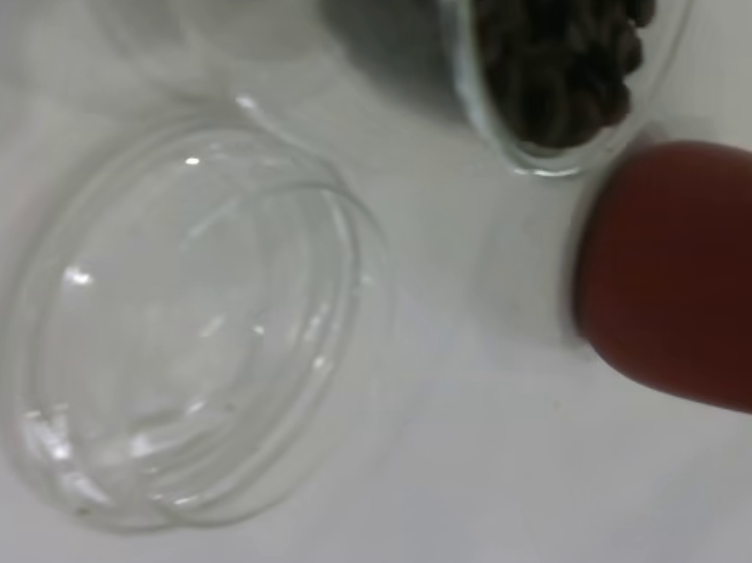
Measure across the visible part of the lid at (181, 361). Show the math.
True size ≈ 9.0 cm
Endpoints: (96, 523), (294, 150)
Size in the image = √((294 − 96)² + (523 − 150)²) = 422 px
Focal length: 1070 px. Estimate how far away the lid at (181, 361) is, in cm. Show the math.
Depth = focal length × true size ÷ size in the image = 1070 × 9.0 ÷ 422 = 22.8 cm
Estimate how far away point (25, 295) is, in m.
0.198
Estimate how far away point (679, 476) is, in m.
0.538
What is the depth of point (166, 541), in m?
0.244
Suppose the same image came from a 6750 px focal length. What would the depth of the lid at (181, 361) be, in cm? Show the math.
Depth = focal length × true size ÷ size in the image = 6750 × 9.0 ÷ 422 = 144.0 cm
